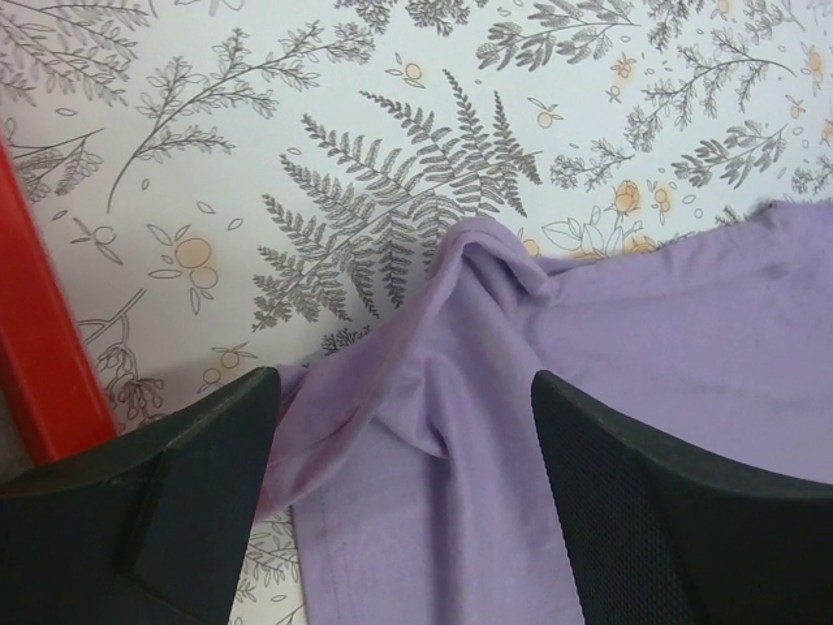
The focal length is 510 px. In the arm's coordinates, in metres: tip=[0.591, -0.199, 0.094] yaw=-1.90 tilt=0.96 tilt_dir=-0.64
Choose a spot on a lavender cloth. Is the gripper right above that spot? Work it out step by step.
Lavender cloth: pixel (406, 462)
Going straight down, the gripper lands at: (348, 365)
Gap right in the picture ≈ 0.035 m
Gap up in the picture ≈ -0.047 m
Picture right, in the arm's axes = (cos(yaw), sin(yaw)) = (cos(-1.90), sin(-1.90)) = (-0.323, -0.946)
Picture up, in the arm's axes = (-sin(yaw), cos(yaw)) = (0.946, -0.323)
Move = gap right * picture right + gap up * picture up = 0.035 * (-0.323, -0.946) + (-0.047) * (0.946, -0.323) = (-0.056, -0.018) m
Target = tip + move = (0.591, -0.199) + (-0.056, -0.018) = (0.535, -0.217) m
Distance to move = sqrt((-0.056)^2 + (-0.018)^2) = 0.059 m
Lined up (within 0.02 m)? 0.059 >= 0.02, so no
